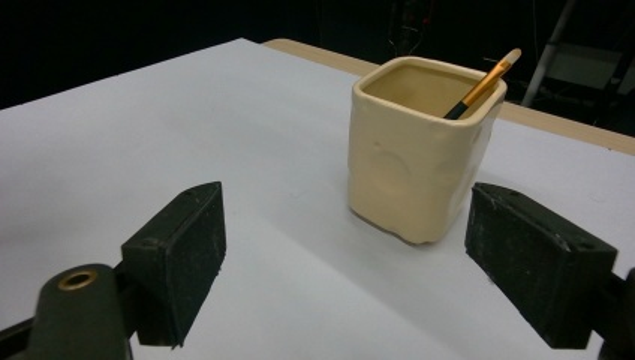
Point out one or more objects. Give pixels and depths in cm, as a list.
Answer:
- cup (418,141): 18.8 cm
- brush (482,81): 21.5 cm

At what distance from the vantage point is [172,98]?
1.470ft

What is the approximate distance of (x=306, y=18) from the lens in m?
1.544

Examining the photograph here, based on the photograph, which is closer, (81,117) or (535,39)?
(81,117)

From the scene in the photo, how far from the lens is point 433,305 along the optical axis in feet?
0.689

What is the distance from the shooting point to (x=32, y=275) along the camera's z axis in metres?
0.235

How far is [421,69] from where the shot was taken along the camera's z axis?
24.4 cm

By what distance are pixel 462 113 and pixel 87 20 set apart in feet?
3.295

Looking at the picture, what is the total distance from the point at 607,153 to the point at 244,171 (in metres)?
0.368

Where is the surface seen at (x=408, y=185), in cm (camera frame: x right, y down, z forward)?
(5.9, 0.4, 21.1)

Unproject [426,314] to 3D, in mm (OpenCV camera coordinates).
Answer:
(69, 85, 206)

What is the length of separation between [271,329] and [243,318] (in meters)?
0.020

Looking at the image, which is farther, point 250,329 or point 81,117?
point 81,117

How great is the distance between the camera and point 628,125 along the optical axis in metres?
0.787

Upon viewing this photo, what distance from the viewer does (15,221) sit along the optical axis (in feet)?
0.908

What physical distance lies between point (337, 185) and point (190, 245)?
235mm

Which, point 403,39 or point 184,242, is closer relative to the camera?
point 184,242

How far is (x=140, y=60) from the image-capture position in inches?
38.73
